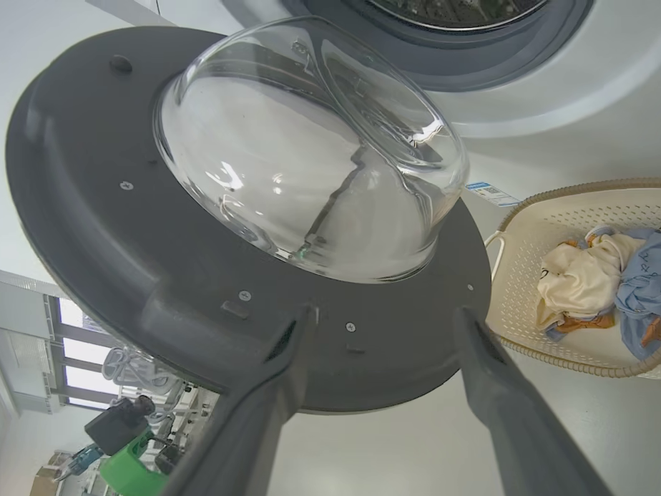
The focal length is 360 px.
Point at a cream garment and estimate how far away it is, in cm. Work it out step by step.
Location: (579, 280)
Endpoints: (583, 249), (596, 315)
Size in the image = √((596 − 583)² + (315 − 249)²) = 67 px
Actual size ≈ 8.3 cm
Depth = focal length × actual size / size in the image = 360 × 8.3 / 67 = 44.6 cm
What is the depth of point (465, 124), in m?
0.47
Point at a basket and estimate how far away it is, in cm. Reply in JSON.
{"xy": [627, 202], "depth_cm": 41.8}
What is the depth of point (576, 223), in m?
0.51
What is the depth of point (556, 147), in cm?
44.3
